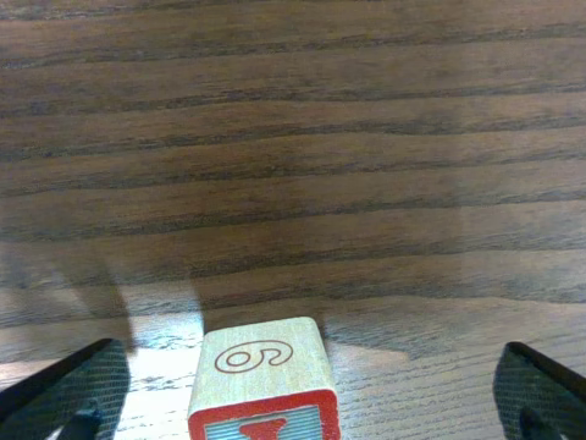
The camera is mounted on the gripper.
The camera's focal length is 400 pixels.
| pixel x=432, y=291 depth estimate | 0.110 m |
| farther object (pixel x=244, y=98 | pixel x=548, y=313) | Pixel x=548, y=313 |
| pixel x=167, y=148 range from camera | 0.094 m |
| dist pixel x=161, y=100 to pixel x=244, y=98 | 0.019 m |
